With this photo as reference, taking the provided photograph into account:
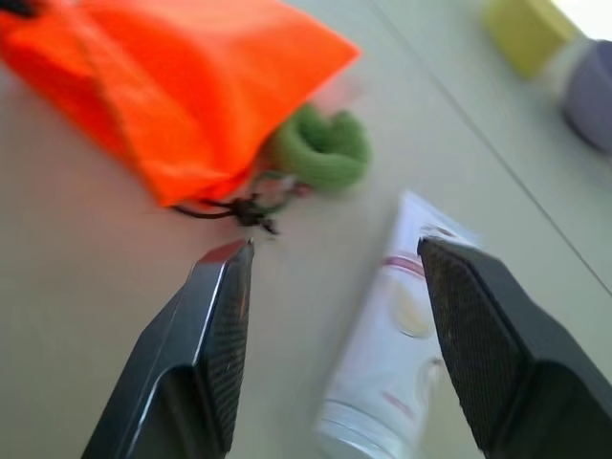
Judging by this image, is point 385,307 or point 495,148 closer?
point 385,307

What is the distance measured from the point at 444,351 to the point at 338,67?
208 millimetres

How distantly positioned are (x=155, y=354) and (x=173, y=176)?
0.302ft

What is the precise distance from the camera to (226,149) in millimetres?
158

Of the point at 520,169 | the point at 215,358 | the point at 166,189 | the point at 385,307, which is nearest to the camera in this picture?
the point at 215,358

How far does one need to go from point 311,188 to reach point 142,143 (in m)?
0.100

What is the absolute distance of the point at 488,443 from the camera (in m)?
0.067

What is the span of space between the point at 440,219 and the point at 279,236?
0.369 feet

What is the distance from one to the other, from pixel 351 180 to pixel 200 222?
0.284 ft

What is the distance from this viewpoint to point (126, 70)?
0.151 m

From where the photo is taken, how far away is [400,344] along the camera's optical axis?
16.9 cm

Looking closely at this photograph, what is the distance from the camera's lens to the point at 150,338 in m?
0.063

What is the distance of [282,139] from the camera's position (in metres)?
0.200

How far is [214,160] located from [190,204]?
0.037m

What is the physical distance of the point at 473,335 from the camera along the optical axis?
0.071 m

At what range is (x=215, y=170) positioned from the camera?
153mm

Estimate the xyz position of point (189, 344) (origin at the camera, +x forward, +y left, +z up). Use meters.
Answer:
(0.061, 0.018, -0.019)

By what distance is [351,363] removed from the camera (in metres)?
0.165

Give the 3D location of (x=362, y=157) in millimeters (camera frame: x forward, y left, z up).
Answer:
(219, -35, 41)

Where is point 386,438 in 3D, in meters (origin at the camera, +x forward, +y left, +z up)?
(0.147, -0.033, -0.082)

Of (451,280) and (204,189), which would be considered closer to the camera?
(451,280)

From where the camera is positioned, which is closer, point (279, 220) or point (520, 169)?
point (279, 220)

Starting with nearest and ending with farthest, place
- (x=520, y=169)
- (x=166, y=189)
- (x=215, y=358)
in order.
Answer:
(x=215, y=358), (x=166, y=189), (x=520, y=169)
